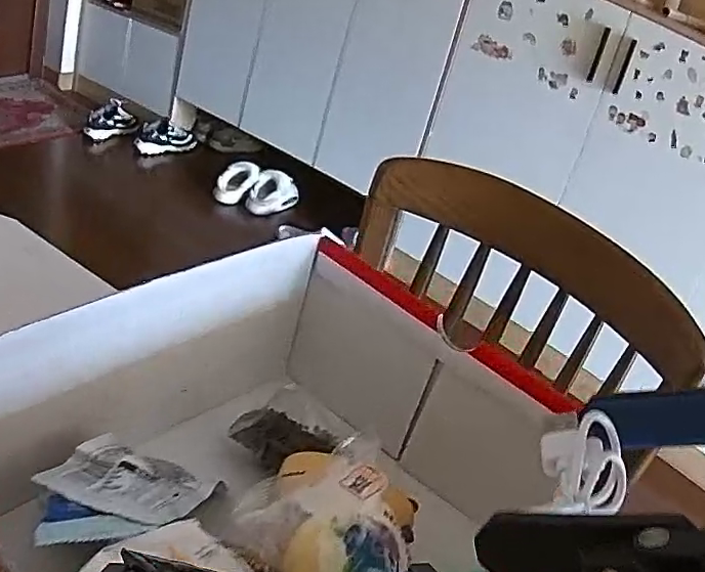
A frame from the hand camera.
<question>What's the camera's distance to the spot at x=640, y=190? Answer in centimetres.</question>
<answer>173.4 cm or so.</answer>
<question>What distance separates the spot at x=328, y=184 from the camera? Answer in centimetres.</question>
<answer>I'd say 250.2 cm.</answer>
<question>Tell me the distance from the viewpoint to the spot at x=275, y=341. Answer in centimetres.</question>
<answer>47.6 cm or so.</answer>
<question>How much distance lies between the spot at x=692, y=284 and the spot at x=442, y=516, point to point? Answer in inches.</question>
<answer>Somewhere around 58.6 in.</answer>
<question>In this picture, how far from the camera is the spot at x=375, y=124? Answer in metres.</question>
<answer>It's 2.148 m away.</answer>
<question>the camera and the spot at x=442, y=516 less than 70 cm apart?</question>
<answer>yes</answer>
